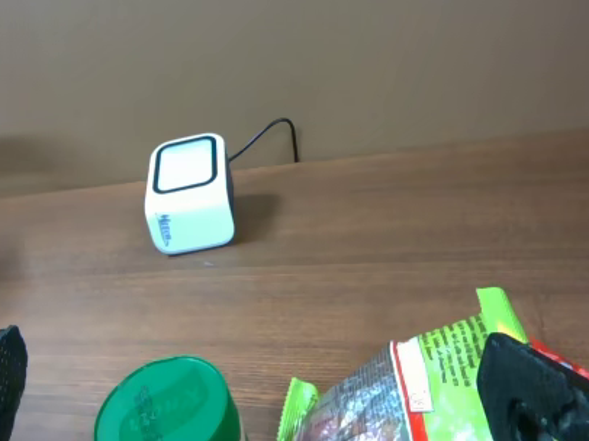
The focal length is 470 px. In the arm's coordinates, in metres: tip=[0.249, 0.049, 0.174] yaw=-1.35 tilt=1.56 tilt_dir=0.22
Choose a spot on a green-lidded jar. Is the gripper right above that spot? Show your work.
Green-lidded jar: at (167, 406)
Going straight down, the gripper lands: below the image
Offset right in the image ≈ -0.065 m
Offset up in the image ≈ 0.084 m
Image right, in the arm's axes = (cos(yaw), sin(yaw)) = (cos(-1.35), sin(-1.35)) = (0.219, -0.976)
Image up, in the arm's axes = (-sin(yaw), cos(yaw)) = (0.976, 0.219)
Move = offset right * image right + offset up * image up = -0.065 * (0.219, -0.976) + 0.084 * (0.976, 0.219) = (0.068, 0.082) m
New position = tip + move = (0.249, 0.049) + (0.068, 0.082) = (0.317, 0.131) m
Length of the move = sqrt(0.068^2 + 0.082^2) = 0.107 m
Lined up (within 0.02 m)? 0.107 >= 0.02, so no
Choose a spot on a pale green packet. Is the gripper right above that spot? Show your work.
Pale green packet: at (367, 409)
Going straight down, the gripper lands: below the image
Offset right in the image ≈ 0.028 m
Offset up in the image ≈ 0.095 m
Image right, in the arm's axes = (cos(yaw), sin(yaw)) = (cos(-1.35), sin(-1.35)) = (0.219, -0.976)
Image up, in the arm's axes = (-sin(yaw), cos(yaw)) = (0.976, 0.219)
Move = offset right * image right + offset up * image up = 0.028 * (0.219, -0.976) + 0.095 * (0.976, 0.219) = (0.099, -0.007) m
New position = tip + move = (0.249, 0.049) + (0.099, -0.007) = (0.348, 0.042) m
Length of the move = sqrt(0.099^2 + (-0.007)^2) = 0.099 m
Lined up (within 0.02 m)? 0.099 >= 0.02, so no
